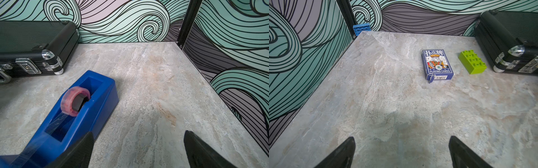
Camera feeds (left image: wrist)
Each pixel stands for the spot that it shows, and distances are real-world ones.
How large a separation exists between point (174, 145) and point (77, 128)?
0.16 meters

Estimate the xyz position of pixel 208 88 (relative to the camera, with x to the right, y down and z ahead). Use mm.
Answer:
(210, 15, 270)

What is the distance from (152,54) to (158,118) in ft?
0.82

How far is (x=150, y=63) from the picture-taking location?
33.4 centimetres

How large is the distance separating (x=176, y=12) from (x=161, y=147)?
1.476 ft

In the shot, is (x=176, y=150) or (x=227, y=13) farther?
(x=227, y=13)

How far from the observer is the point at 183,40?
17.88 inches

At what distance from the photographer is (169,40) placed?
0.46 m

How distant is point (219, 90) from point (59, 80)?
471 mm

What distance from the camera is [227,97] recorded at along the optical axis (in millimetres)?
279

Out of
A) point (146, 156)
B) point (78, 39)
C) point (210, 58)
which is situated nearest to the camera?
point (146, 156)

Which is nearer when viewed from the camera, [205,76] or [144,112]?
[144,112]

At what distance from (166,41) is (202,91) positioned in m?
0.29

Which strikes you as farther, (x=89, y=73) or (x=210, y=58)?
(x=210, y=58)

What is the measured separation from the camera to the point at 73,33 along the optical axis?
33.5cm

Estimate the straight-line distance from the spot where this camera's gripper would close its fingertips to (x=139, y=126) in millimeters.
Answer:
95

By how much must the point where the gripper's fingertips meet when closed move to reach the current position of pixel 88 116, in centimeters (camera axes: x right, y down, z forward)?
(-6.8, -0.6, 3.9)

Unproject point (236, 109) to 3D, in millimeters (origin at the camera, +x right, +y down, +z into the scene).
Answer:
(279, 68, 261)

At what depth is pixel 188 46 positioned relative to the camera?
0.43m

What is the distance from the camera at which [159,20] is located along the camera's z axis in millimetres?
398

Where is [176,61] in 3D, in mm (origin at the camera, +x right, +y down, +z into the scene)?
(151, -76, 354)

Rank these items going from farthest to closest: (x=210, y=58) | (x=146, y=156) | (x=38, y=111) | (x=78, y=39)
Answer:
(x=78, y=39), (x=210, y=58), (x=38, y=111), (x=146, y=156)

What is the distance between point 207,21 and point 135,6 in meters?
0.26

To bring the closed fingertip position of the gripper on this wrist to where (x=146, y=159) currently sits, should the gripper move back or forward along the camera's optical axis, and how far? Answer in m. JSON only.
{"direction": "forward", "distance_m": 0.058}

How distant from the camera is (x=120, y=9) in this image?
35.8 centimetres

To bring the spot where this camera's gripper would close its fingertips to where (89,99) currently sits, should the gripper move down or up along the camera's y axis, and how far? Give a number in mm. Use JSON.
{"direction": "up", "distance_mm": 28}

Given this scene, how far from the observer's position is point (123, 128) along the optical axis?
0.18 metres
